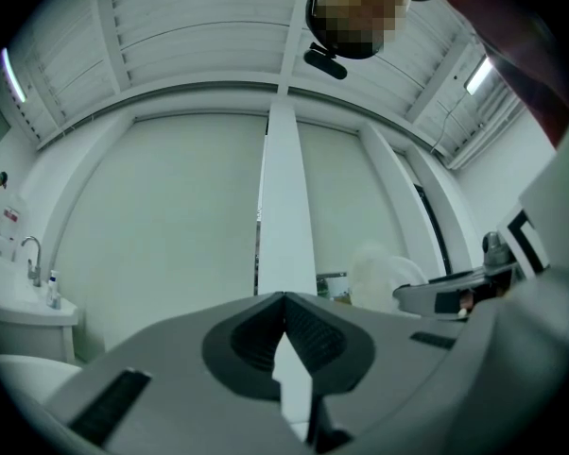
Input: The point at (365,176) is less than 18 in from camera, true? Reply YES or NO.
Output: NO
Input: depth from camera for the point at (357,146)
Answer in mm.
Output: 1246 mm
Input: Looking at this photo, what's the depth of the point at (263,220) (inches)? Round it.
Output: 22 in
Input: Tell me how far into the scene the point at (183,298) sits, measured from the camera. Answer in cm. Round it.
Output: 52 cm
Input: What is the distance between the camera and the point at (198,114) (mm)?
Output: 1028 mm
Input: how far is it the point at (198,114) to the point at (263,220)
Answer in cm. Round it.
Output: 138 cm
